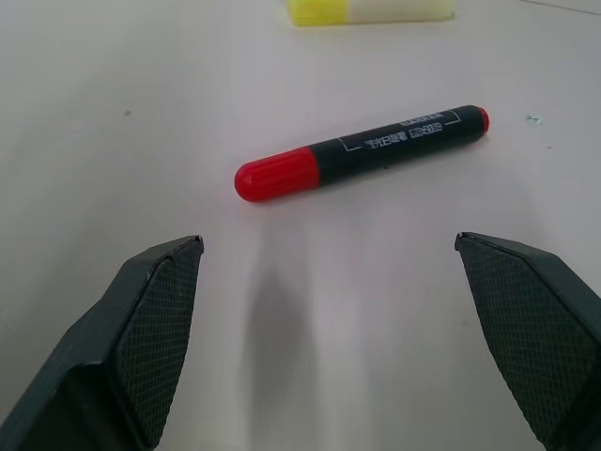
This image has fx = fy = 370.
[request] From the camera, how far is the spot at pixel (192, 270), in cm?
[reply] The depth is 9.4 cm.
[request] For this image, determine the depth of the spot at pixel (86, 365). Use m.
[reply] Its depth is about 0.054 m.
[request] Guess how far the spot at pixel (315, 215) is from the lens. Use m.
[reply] About 0.147 m.
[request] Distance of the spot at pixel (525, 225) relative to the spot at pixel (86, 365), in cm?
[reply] About 16.1 cm apart.
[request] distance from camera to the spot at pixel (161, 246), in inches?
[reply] 3.5 in or so.
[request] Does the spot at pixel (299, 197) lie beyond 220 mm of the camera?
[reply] No.
